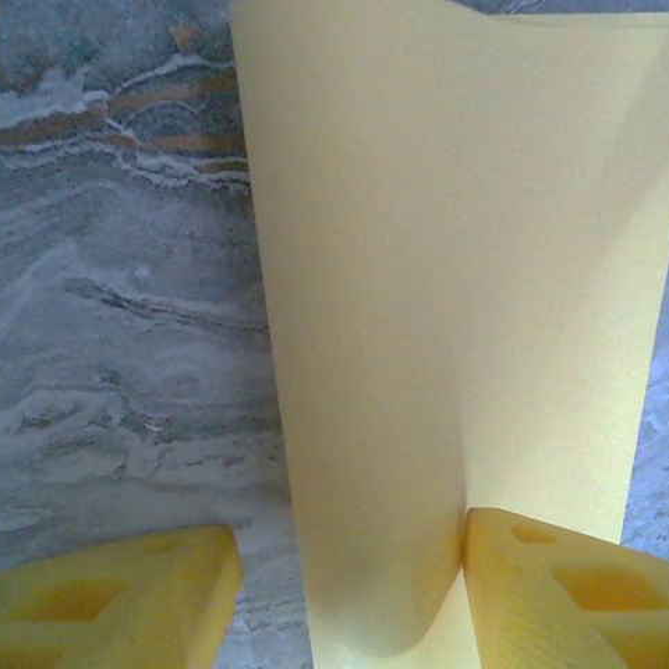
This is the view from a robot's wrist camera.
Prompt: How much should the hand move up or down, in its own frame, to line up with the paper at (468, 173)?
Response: Up by 5.8 cm.

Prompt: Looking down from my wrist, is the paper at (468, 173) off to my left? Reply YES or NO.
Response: NO.

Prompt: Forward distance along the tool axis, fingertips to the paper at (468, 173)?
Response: Around 1.6 cm.

